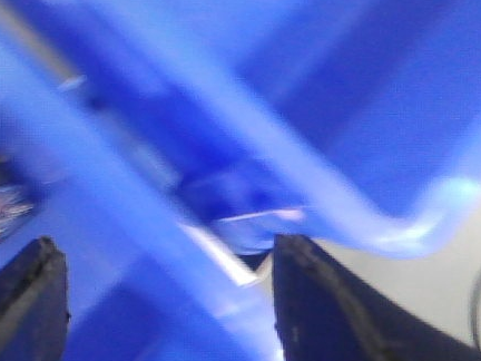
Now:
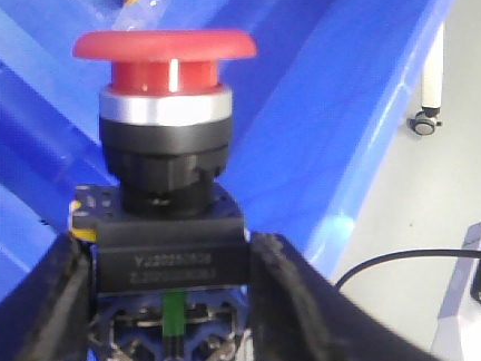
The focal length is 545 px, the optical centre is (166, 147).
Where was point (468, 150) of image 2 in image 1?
out of view
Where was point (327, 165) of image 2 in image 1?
[453, 121]
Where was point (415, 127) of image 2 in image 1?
out of view
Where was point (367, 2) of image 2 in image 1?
out of view
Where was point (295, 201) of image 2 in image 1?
[409, 158]
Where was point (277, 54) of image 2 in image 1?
out of view
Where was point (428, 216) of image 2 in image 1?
out of view
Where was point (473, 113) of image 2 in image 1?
out of view
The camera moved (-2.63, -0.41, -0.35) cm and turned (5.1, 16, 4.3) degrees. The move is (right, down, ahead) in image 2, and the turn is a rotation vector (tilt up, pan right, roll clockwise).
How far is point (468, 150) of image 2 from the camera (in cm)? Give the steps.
Same point in image 1: out of view, so can't triangulate
Estimated depth ≈ 168.4 cm
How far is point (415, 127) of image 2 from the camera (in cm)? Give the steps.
Same point in image 1: out of view, so can't triangulate
Estimated depth ≈ 164.3 cm
